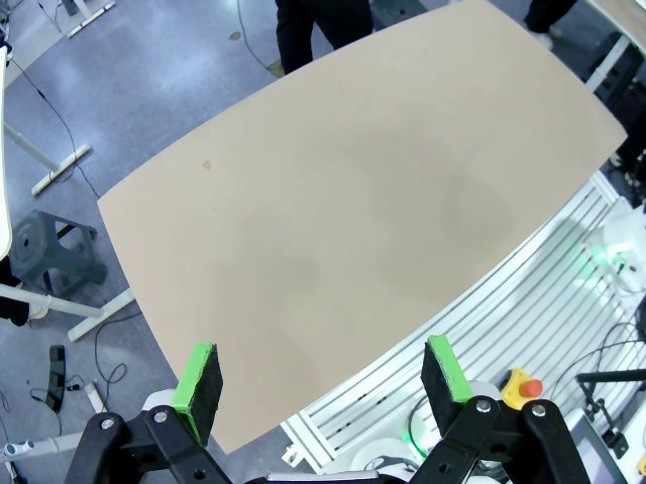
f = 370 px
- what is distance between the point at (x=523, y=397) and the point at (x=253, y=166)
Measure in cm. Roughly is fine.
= 71
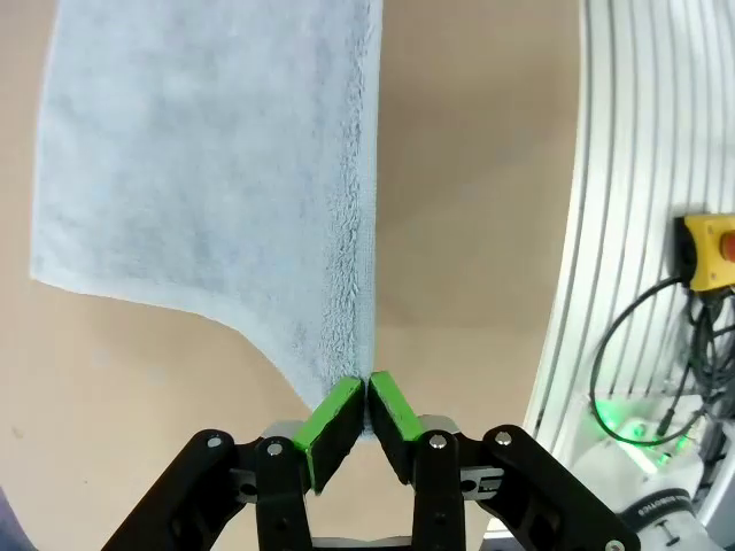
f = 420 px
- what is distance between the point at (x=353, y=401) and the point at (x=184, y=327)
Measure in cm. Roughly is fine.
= 18
